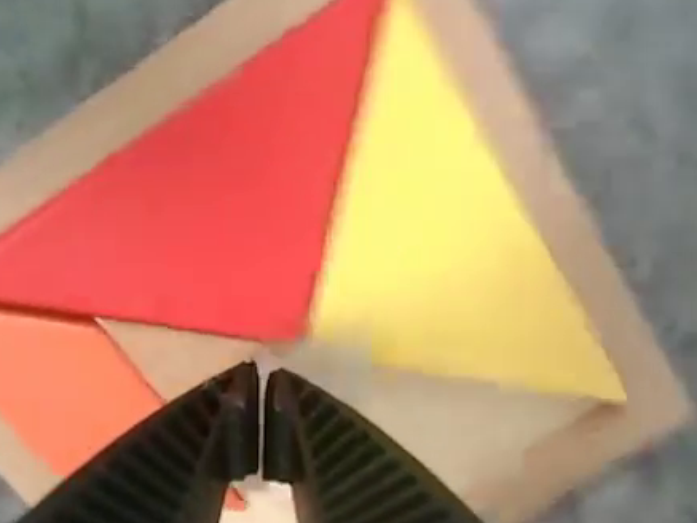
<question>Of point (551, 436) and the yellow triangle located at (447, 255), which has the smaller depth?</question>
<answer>yellow triangle located at (447, 255)</answer>
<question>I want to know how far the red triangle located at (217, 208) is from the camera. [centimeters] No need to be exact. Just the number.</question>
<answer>13</answer>
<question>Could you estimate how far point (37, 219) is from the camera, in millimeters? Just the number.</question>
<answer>123</answer>
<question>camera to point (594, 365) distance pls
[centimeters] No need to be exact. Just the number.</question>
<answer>15</answer>
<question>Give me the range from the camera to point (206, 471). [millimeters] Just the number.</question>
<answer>99</answer>
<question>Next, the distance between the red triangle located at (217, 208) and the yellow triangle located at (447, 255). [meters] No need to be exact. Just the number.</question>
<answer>0.04</answer>
